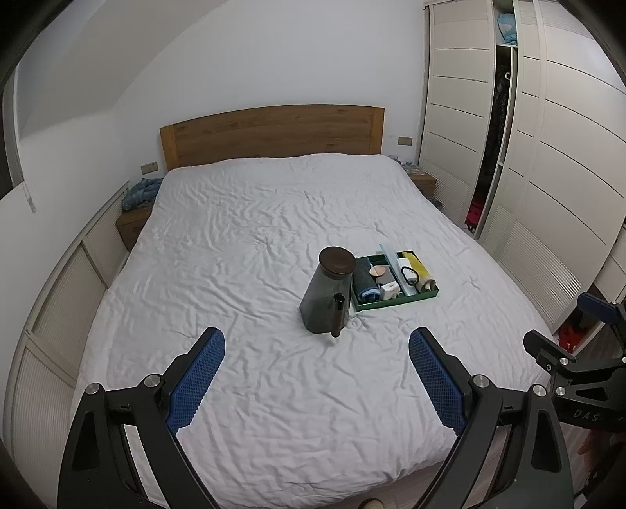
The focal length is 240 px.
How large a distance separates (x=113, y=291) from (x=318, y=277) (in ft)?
2.54

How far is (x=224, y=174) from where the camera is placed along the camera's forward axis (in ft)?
4.50

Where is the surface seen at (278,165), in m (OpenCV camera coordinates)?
(-0.207, -0.652, 1.473)

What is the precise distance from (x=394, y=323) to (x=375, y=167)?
1177mm

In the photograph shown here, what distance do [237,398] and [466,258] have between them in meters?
1.05

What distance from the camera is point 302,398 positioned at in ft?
1.66

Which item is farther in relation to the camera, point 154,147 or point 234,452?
point 154,147

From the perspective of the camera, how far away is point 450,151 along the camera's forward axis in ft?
5.32

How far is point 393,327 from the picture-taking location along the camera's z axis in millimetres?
663

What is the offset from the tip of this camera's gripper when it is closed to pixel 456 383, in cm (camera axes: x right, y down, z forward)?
(5.5, 1.0, -6.0)

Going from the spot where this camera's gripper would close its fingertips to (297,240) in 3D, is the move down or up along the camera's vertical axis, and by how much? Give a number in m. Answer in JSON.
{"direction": "up", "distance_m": 0.129}

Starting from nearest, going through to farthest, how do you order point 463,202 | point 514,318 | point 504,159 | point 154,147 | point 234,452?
1. point 234,452
2. point 514,318
3. point 504,159
4. point 154,147
5. point 463,202

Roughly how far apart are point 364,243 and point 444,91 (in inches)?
67.62

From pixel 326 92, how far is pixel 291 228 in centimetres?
131.2

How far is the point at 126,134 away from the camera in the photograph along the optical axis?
1.27m

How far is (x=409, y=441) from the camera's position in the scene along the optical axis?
0.40 metres

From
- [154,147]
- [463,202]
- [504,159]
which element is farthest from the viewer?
[463,202]

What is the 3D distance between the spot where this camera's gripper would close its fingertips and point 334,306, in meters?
0.46

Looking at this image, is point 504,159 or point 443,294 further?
point 504,159

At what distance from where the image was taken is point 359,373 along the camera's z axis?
1.817ft

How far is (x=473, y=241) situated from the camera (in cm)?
103.6

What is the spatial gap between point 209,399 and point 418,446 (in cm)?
49.4

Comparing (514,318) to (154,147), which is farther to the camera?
(154,147)

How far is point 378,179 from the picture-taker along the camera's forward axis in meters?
1.41

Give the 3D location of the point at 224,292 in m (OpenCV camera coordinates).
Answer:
(-0.276, 0.090, 0.739)

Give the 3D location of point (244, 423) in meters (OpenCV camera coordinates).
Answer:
(-0.143, 0.344, 0.426)

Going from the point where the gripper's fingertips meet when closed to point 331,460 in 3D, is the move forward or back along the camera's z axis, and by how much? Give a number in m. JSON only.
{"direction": "forward", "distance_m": 0.252}
